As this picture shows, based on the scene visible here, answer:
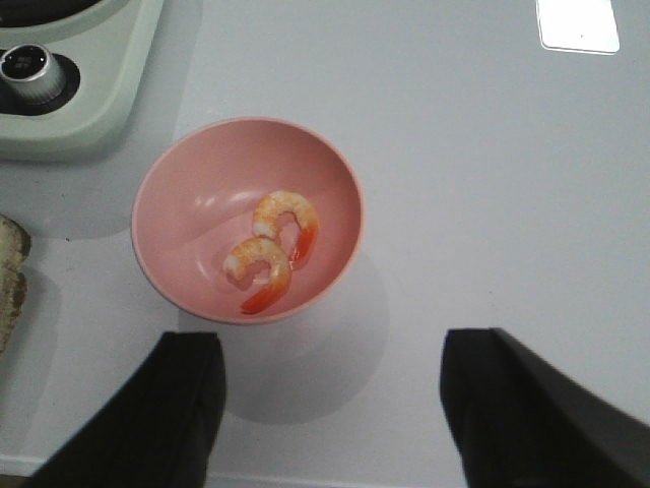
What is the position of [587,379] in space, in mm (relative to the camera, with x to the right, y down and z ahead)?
(165, 91, 313)

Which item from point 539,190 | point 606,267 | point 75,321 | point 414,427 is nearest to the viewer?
point 414,427

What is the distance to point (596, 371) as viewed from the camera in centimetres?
31.5

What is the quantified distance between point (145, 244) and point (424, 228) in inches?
7.33

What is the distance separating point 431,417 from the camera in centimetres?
30.3

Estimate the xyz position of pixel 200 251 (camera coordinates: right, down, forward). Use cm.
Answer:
(-8.0, 1.3, 33.0)

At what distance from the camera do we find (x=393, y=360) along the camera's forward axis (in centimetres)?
31.6

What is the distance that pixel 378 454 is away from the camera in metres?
0.294

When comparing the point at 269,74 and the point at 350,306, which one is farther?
the point at 269,74

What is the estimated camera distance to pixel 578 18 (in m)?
0.446

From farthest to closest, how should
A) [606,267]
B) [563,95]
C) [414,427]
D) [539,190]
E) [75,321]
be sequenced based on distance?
[563,95], [539,190], [606,267], [75,321], [414,427]

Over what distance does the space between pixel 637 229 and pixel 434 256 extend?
14.8cm

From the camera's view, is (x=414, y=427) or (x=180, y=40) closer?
(x=414, y=427)

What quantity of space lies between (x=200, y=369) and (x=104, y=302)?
0.255 meters

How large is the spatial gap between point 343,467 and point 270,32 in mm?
342

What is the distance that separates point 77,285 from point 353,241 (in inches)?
7.38

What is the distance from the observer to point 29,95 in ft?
1.020

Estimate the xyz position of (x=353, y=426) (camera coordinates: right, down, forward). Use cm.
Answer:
(1.9, 11.6, 30.0)

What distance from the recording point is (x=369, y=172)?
373mm

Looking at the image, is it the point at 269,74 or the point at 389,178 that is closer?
the point at 389,178

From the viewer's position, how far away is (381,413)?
30.3cm

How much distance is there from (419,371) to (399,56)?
0.849 ft

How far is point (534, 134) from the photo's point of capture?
1.283 feet
